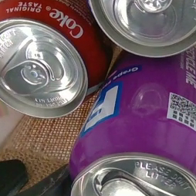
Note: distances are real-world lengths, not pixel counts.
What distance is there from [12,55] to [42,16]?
24mm

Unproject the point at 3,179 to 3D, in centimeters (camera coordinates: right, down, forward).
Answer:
(-4.9, 4.3, 16.3)

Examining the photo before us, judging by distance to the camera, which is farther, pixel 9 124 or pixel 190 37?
pixel 9 124

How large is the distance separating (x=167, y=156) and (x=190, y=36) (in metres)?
0.059

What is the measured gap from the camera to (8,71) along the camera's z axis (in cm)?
16.1

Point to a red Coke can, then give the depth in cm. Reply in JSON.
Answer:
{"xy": [35, 62], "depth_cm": 15.5}

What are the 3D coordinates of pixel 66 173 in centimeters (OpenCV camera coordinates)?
(-1.4, 3.3, 13.3)

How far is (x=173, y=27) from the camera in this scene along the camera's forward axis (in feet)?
0.428

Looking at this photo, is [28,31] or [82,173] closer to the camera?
[82,173]

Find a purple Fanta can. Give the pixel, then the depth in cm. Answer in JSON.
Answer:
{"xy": [143, 155], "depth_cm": 10.0}

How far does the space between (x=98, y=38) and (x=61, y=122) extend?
55 mm

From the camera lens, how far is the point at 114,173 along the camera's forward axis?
0.107 metres

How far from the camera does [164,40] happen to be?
134 millimetres

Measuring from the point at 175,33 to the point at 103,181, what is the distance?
0.070 m

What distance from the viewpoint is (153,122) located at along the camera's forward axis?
107mm

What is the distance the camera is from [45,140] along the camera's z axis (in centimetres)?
18.3

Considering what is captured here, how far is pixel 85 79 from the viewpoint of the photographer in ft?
0.514

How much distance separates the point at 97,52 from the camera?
0.529ft

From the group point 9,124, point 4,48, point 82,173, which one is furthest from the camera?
point 9,124
